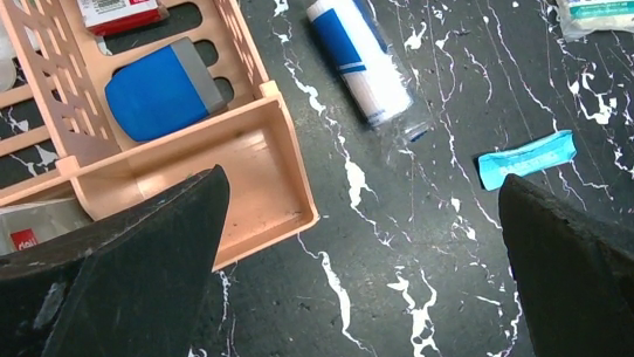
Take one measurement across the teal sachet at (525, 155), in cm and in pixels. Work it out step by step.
Actual size ~ 2.0 cm
Edges: (522, 145), (531, 173)
Apparent size = sqrt((531 - 522)**2 + (173 - 145)**2) = 29 px
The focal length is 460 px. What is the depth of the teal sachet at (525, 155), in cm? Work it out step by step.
Distance from the camera = focal length * actual size / apparent size = 460 * 2.0 / 29 = 31.7 cm
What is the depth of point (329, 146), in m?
0.282
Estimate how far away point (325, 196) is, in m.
0.279
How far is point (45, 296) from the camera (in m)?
0.066
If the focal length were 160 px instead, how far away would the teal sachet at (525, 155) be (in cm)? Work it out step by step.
Distance from the camera = focal length * actual size / apparent size = 160 * 2.0 / 29 = 11.0 cm
